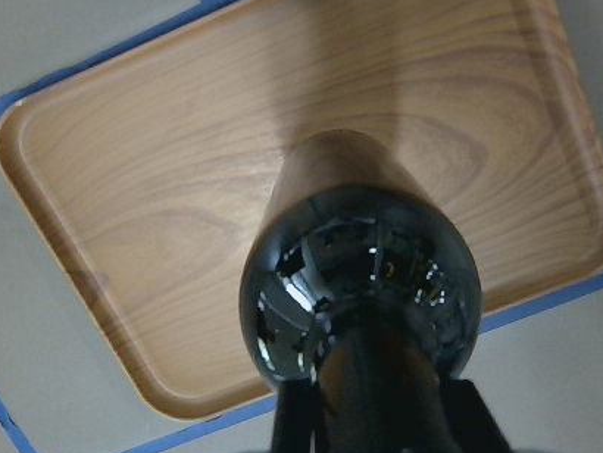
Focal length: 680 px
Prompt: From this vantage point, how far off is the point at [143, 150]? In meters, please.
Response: 0.383

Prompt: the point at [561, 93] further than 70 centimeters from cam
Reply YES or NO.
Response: NO

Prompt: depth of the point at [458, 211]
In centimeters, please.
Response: 39.0

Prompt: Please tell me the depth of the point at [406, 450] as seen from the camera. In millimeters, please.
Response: 123

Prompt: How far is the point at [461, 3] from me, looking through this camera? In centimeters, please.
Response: 34.5

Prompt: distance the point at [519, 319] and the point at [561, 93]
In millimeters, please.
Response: 141

